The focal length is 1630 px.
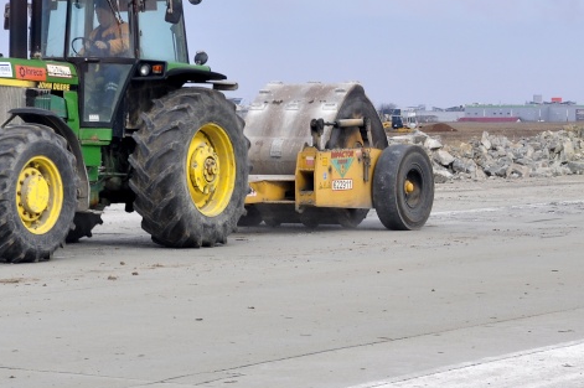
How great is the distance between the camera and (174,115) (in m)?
17.6

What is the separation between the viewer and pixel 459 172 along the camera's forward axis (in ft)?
127

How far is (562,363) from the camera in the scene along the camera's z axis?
990 centimetres

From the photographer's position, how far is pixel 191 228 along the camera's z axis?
58.1 ft

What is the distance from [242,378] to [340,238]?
10267mm

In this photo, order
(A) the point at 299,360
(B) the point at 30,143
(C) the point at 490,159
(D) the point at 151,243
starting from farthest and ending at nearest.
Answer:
1. (C) the point at 490,159
2. (D) the point at 151,243
3. (B) the point at 30,143
4. (A) the point at 299,360

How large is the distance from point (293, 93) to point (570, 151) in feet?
86.4

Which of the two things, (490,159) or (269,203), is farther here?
(490,159)

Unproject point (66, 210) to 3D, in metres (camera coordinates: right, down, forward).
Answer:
(-2.26, 0.16, 16.19)

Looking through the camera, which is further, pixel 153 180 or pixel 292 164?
pixel 292 164

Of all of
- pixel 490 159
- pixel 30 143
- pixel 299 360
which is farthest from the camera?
pixel 490 159

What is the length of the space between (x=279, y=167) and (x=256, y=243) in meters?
1.88

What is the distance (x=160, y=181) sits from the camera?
1732cm

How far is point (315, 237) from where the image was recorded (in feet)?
64.8

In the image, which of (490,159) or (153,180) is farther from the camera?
(490,159)

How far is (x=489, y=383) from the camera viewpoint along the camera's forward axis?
916 centimetres

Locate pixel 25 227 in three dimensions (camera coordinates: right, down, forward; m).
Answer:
(-2.58, 0.33, 15.66)

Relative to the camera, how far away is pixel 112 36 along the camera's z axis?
17.7 m

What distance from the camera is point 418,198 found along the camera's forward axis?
21087 millimetres

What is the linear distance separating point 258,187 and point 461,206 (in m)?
7.28

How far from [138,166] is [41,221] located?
167 centimetres

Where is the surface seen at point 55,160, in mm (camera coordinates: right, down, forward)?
(-2338, -331, 15979)

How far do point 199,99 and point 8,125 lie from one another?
2.63 metres
